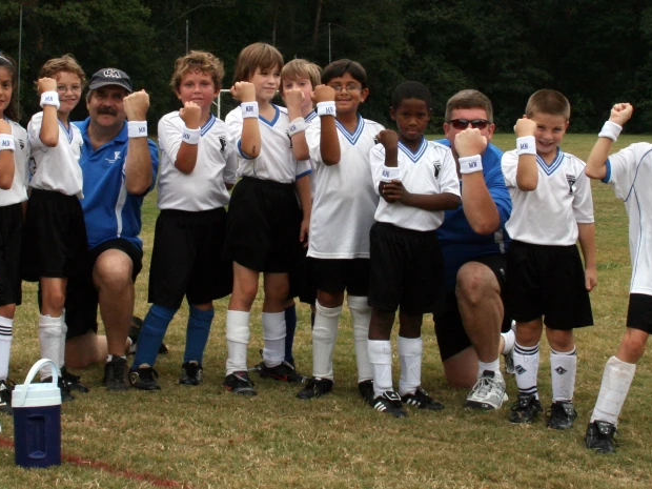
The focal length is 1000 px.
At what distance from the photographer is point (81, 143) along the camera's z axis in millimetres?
5825

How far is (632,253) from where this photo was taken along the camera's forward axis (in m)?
4.95

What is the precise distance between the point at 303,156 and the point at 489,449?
1.99 metres

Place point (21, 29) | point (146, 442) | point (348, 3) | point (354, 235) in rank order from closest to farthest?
1. point (146, 442)
2. point (354, 235)
3. point (21, 29)
4. point (348, 3)

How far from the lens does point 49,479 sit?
3968 mm

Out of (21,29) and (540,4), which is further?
(540,4)

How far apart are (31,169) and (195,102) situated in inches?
40.0

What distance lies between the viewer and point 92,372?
621 cm

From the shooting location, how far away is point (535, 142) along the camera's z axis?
519 cm

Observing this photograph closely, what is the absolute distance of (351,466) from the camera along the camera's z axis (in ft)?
14.1

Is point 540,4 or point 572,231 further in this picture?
point 540,4

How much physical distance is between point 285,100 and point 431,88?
4913 cm

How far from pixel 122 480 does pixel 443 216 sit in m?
2.36

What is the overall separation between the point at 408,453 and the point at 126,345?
223cm

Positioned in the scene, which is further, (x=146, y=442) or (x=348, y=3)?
(x=348, y=3)

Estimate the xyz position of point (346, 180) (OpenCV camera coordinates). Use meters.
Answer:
(0.11, -0.36, 5.53)

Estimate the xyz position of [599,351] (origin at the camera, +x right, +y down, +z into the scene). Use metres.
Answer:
(1.92, 0.75, 6.99)

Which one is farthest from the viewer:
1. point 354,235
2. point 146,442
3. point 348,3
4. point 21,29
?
point 348,3

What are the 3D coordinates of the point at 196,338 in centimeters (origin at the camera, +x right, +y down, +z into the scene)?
(-77, 56, 594)

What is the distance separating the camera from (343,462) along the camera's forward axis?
14.3 feet

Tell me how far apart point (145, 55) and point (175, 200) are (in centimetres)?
4299

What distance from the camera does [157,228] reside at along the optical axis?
596cm

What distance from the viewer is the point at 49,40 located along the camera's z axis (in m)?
44.4
